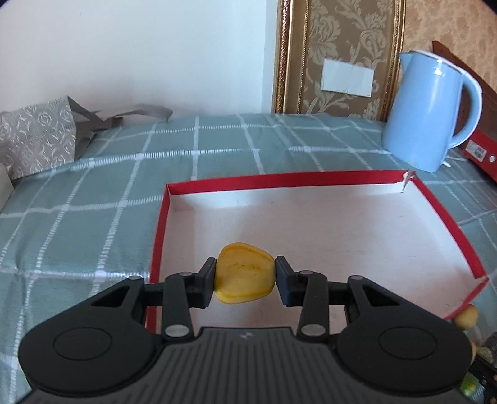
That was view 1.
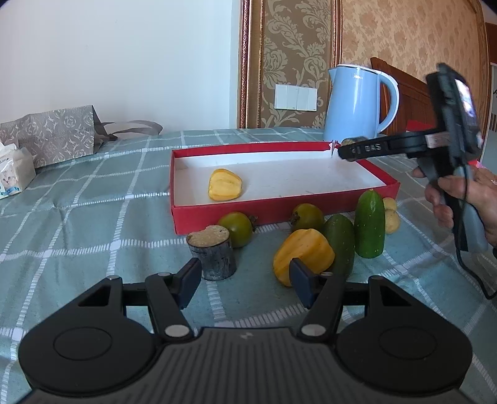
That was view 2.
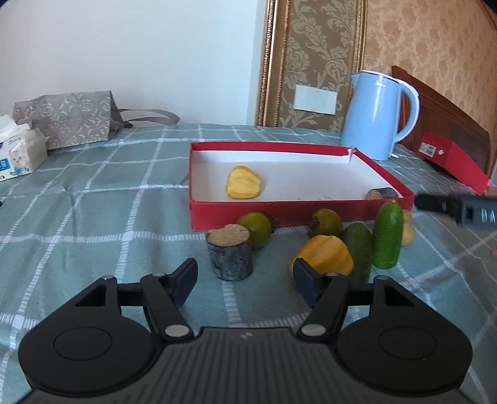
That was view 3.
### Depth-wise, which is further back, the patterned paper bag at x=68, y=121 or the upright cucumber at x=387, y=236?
patterned paper bag

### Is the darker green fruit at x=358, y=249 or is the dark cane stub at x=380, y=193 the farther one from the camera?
dark cane stub

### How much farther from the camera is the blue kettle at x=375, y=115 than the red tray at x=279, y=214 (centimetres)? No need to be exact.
27

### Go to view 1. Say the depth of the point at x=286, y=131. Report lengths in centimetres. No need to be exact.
43

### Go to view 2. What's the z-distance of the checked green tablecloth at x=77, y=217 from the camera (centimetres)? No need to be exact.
25

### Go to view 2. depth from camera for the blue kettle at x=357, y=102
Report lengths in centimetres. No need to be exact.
52

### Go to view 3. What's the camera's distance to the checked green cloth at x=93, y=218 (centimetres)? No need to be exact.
23

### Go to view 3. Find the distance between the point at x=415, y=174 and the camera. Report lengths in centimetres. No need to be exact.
50

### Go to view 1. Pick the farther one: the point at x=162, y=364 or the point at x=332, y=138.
point at x=332, y=138

